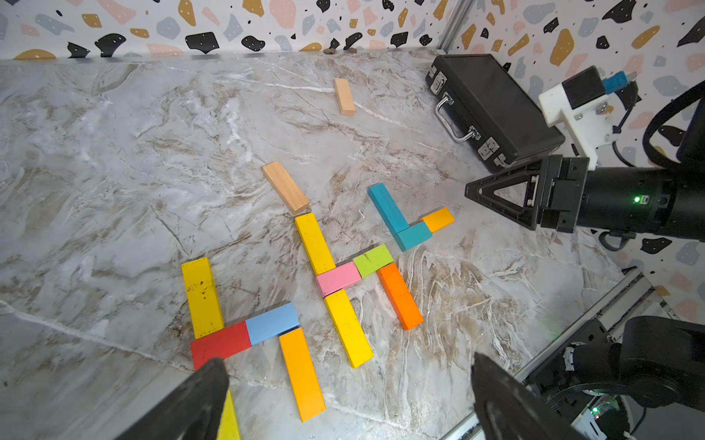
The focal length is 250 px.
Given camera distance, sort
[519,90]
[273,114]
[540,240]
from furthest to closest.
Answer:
[519,90] > [540,240] > [273,114]

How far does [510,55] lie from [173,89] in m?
0.77

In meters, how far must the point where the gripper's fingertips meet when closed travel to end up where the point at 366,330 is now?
0.26

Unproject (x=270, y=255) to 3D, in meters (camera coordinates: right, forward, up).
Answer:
(-0.111, 0.353, -0.036)

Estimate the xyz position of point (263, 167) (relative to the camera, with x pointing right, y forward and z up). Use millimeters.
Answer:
(-137, 395, 92)

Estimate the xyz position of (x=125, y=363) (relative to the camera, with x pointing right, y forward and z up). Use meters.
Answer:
(-0.241, 0.266, -0.136)

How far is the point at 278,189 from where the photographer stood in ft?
1.27

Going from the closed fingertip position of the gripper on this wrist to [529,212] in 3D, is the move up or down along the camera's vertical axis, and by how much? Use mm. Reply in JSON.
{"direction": "up", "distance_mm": 66}

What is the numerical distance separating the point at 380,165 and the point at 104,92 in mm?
470

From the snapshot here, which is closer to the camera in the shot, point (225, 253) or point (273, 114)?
point (225, 253)

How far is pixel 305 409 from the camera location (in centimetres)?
27.7

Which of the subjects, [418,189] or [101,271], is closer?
[101,271]

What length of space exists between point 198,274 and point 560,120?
43.6 cm

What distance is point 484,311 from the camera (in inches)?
15.78

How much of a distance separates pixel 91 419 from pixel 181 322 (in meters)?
0.10

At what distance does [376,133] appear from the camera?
511mm

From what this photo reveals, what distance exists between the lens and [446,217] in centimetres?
44.5

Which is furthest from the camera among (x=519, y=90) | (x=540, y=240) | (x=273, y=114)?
(x=519, y=90)

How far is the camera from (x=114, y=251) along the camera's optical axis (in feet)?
1.01

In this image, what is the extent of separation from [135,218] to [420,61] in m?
0.72

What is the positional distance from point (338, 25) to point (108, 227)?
1.960 ft

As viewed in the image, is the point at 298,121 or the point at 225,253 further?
the point at 298,121

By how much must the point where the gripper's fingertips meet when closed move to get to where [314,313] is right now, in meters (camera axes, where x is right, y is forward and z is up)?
(-0.046, 0.240, -0.057)

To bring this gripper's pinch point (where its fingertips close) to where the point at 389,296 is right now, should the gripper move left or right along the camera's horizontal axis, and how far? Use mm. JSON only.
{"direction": "right", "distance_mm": 60}

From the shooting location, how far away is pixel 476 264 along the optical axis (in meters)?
0.44

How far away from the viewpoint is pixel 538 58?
0.59 metres

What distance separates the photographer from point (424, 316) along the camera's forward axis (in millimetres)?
372
